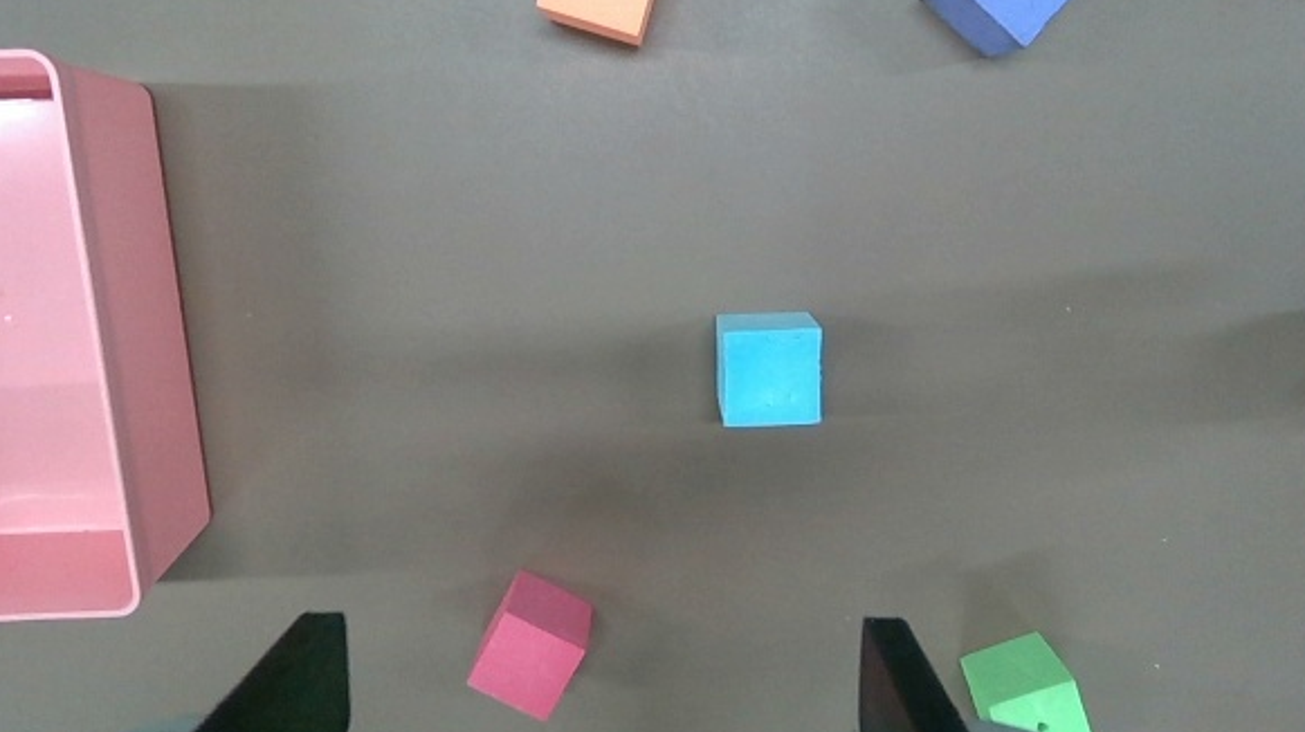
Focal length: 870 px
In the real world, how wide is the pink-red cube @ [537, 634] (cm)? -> 6.2 cm
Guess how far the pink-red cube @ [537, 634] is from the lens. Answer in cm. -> 55.6 cm
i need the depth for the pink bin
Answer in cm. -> 58.7 cm
